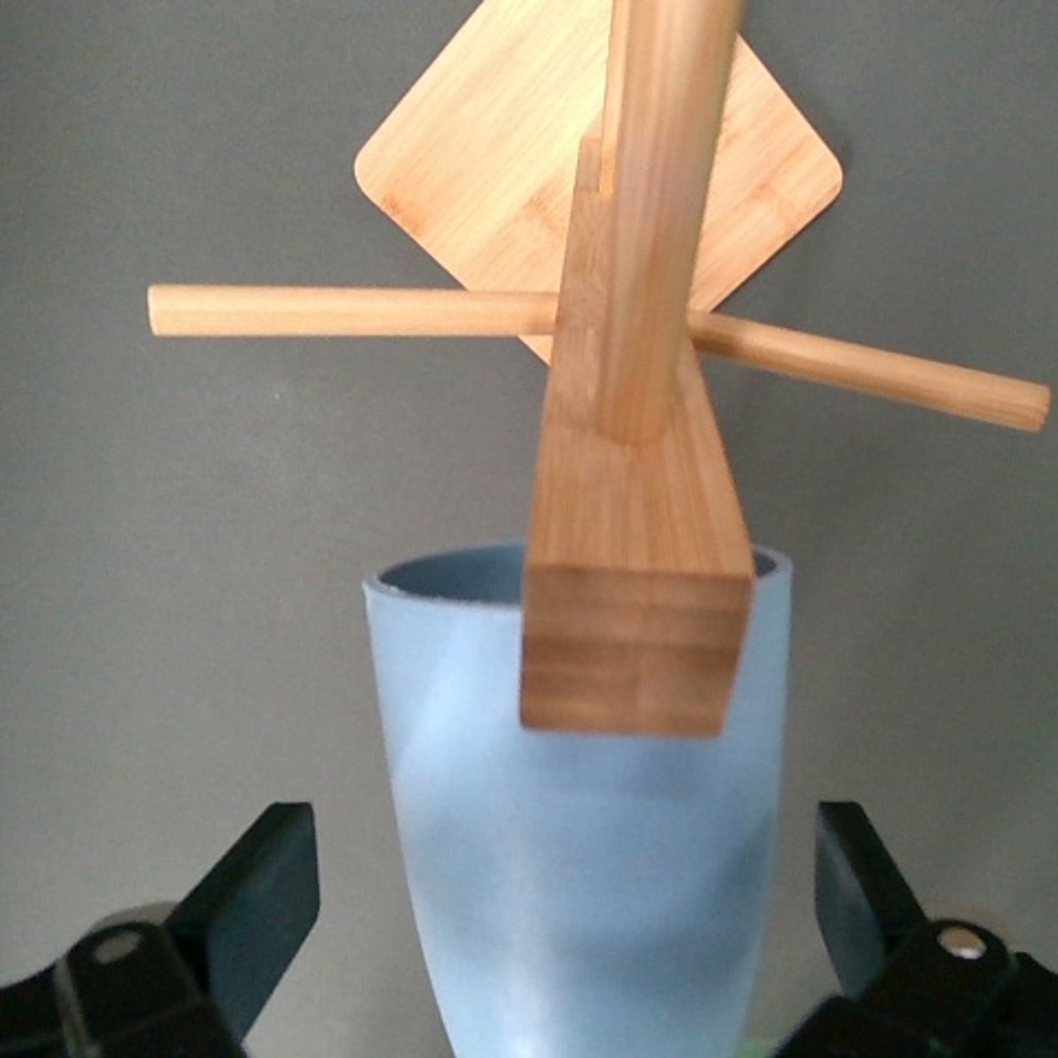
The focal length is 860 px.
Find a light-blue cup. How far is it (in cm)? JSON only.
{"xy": [587, 869], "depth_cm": 13.6}
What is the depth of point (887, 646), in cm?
53.3
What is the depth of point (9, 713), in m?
0.561
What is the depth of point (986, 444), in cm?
45.9
